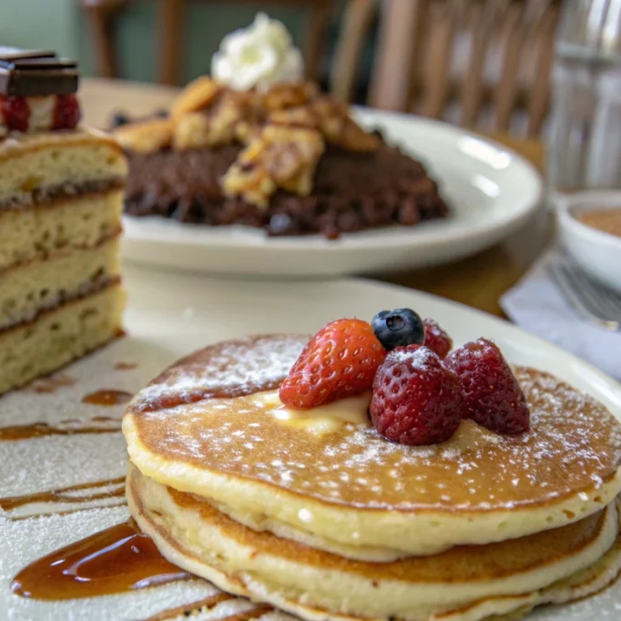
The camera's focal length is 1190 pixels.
Input: What's the 3D distance the golden pancake @ (x=361, y=465) to the chocolate dessert @ (x=269, y=153) (mm)?
Output: 207 millimeters
Input: Tell me whether the golden pancake @ (x=361, y=465) is closer to the camera than the chocolate dessert @ (x=269, y=153). Reply YES or NO.
Output: YES
Input: What's the camera depth reading for the spot at (x=8, y=96) (mm)?
Output: 339 millimeters
Input: Of the two, the spot at (x=429, y=413) and the spot at (x=568, y=113), which one is farther back?
Output: the spot at (x=568, y=113)
Input: Quick one: depth of the spot at (x=65, y=329) (mm)?
Output: 370 millimeters
Input: how far apart the spot at (x=568, y=113) and the spot at (x=8, y=96)
Report lengths in mm.
Output: 278 millimeters
Input: what is distance between the spot at (x=429, y=413) and the spot at (x=65, y=329)
Report lengths in mm.
Output: 141 millimeters
